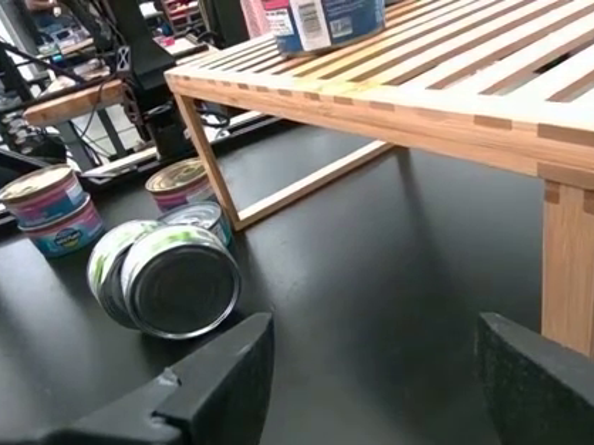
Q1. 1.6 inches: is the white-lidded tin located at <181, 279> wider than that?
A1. yep

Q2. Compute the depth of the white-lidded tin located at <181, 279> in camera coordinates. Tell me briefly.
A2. Approximately 13.3 inches.

